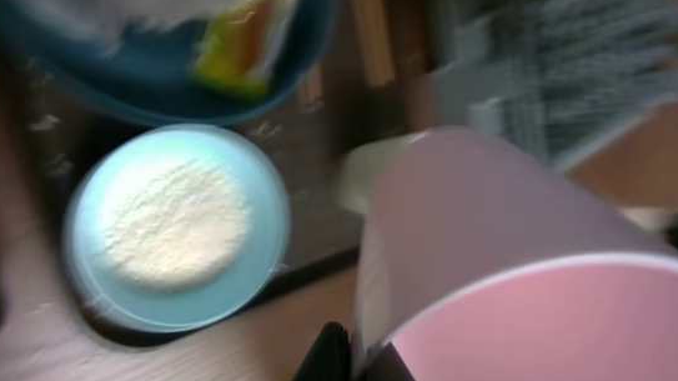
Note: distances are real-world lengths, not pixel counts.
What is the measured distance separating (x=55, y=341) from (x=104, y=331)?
2.5 cm

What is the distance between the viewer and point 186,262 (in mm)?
277

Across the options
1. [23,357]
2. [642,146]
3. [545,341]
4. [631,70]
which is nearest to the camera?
[545,341]

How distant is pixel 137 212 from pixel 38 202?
5.2cm

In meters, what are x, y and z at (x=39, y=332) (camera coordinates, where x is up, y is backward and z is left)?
(-0.083, -0.237, 0.175)

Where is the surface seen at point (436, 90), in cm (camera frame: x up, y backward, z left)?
(10.0, -40.5, -9.7)

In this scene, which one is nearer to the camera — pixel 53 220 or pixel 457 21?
pixel 53 220

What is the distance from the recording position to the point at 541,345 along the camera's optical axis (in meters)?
0.123

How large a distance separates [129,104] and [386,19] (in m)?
0.241

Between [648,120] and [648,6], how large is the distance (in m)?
0.218

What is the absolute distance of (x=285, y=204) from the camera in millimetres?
325

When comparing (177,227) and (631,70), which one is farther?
(631,70)

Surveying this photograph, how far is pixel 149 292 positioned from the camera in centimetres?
26.1

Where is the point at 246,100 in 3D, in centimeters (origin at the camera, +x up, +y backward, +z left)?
(5.8, -26.6, 6.0)

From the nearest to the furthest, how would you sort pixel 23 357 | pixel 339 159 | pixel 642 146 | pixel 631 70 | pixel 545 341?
pixel 545 341 → pixel 23 357 → pixel 339 159 → pixel 631 70 → pixel 642 146

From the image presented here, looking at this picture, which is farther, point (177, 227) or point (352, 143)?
point (352, 143)

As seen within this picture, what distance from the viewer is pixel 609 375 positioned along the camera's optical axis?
4.37 inches

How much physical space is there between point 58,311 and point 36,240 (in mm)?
45

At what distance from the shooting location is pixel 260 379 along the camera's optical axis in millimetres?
326

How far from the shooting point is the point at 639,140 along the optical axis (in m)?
0.757

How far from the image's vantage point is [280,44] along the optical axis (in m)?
0.278

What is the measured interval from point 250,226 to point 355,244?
113mm

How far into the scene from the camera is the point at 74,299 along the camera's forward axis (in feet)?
0.806
